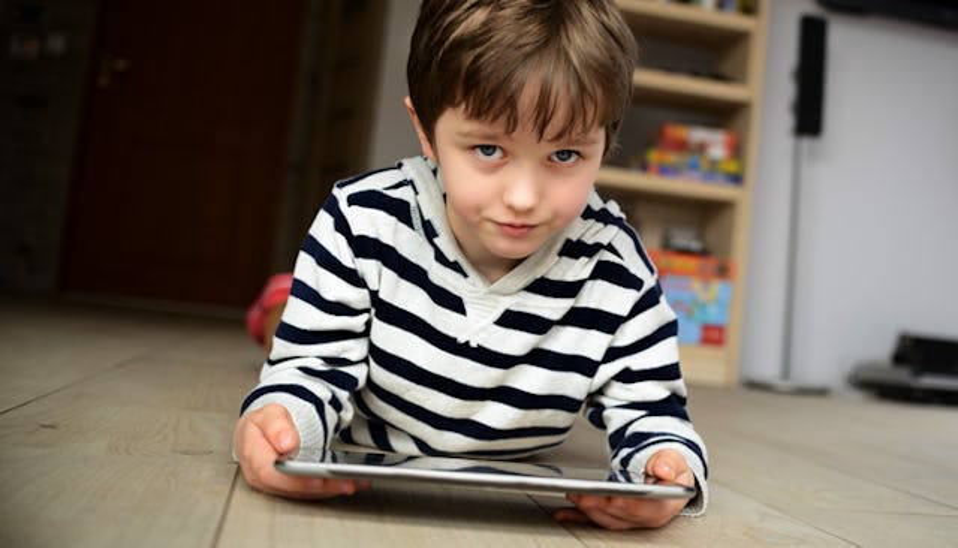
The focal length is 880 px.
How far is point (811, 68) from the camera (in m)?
2.568
